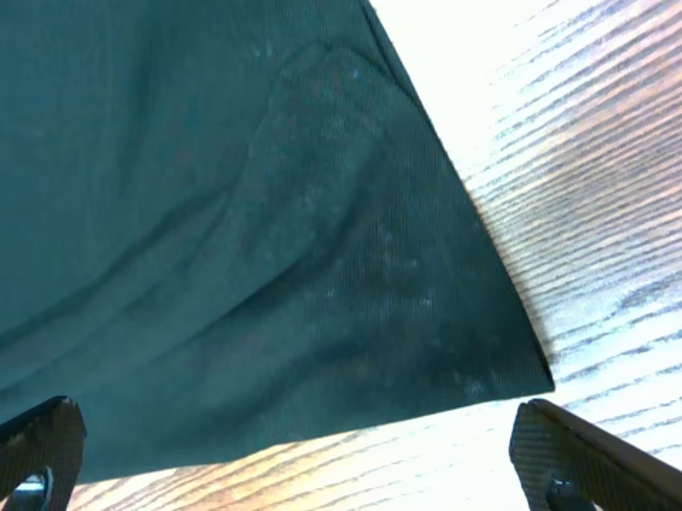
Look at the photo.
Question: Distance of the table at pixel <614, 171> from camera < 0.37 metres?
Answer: Yep.

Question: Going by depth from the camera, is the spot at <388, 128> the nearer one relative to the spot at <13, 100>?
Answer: Yep.

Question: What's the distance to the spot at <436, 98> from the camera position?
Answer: 0.172 metres.

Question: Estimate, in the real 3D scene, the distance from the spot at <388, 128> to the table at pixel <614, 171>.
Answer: 0.078 metres.

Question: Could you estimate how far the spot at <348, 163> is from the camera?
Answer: 0.188 metres.

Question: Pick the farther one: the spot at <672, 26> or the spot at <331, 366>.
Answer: The spot at <331, 366>.

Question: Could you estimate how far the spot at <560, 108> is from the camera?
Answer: 0.163 metres.

